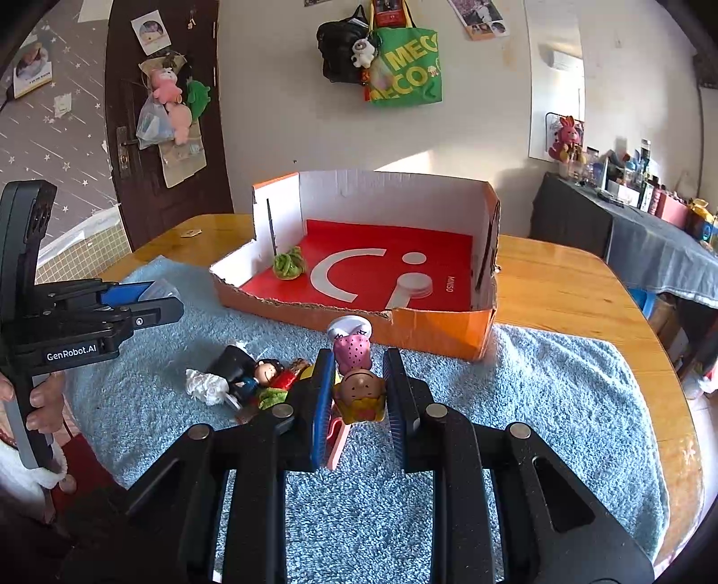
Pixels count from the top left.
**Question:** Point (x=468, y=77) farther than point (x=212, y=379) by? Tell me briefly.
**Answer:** Approximately 84.5 centimeters.

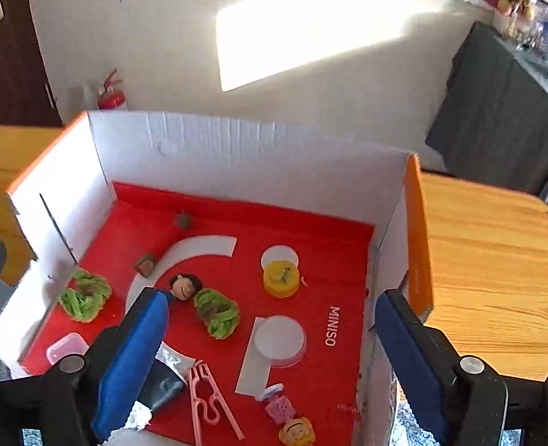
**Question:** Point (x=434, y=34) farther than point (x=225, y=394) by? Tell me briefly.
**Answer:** Approximately 88.3 centimeters.

